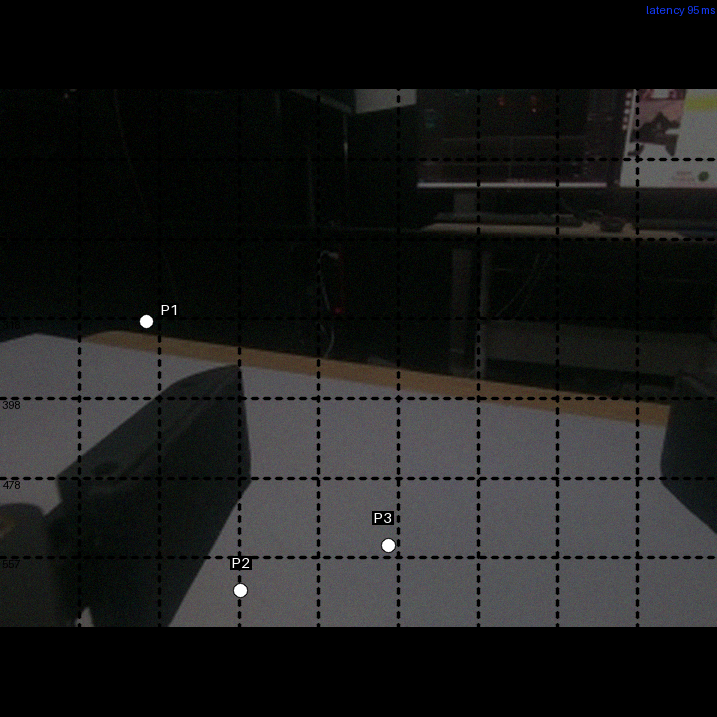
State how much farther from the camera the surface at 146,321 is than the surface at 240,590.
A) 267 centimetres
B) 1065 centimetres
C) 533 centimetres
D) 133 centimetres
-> D
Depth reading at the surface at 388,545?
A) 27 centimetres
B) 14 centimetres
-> A
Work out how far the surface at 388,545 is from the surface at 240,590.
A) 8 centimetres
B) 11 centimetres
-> A
